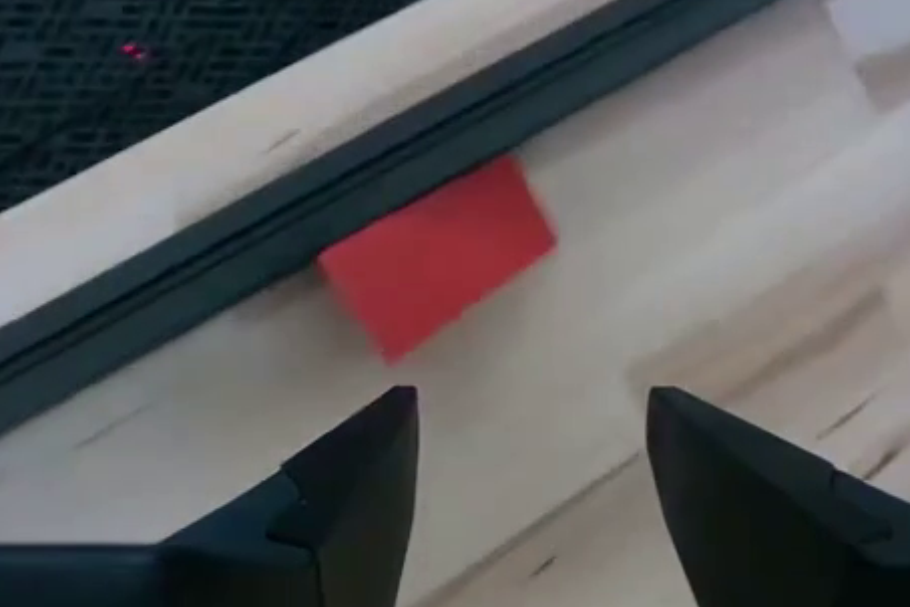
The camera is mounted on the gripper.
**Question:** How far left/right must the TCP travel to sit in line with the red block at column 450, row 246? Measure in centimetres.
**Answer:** left: 1.5

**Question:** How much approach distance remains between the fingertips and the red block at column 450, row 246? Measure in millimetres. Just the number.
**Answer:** 61

